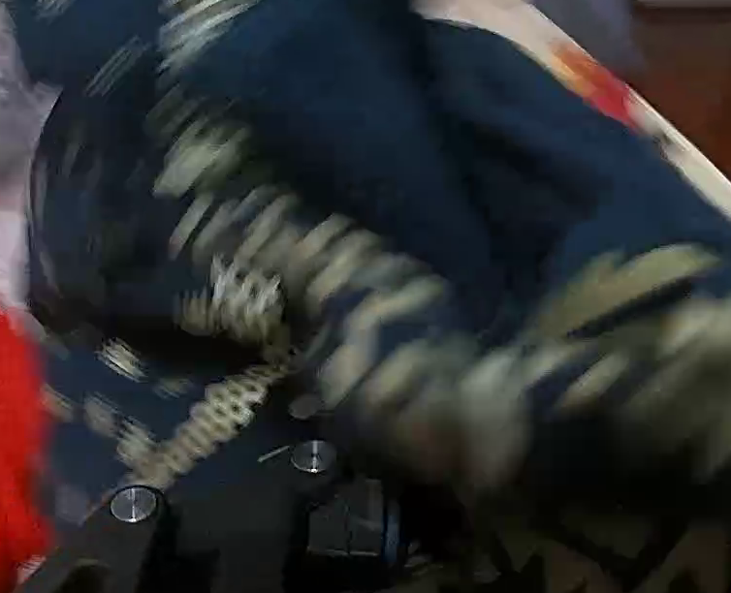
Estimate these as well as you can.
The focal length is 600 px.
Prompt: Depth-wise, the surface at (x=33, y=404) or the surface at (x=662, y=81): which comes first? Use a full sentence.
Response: Of the two, the surface at (x=33, y=404) and the surface at (x=662, y=81), the one nearest the camera is the surface at (x=33, y=404).

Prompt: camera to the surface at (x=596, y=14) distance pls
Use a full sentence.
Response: By my estimate, the surface at (x=596, y=14) is 1.21 m from the camera.

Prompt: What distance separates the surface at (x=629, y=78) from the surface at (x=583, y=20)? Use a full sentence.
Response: The surface at (x=629, y=78) and the surface at (x=583, y=20) sit about 0.20 m from each other.

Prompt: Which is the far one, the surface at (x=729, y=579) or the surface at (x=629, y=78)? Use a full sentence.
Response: Between the surface at (x=729, y=579) and the surface at (x=629, y=78), the one lying at greater depth is the surface at (x=629, y=78).

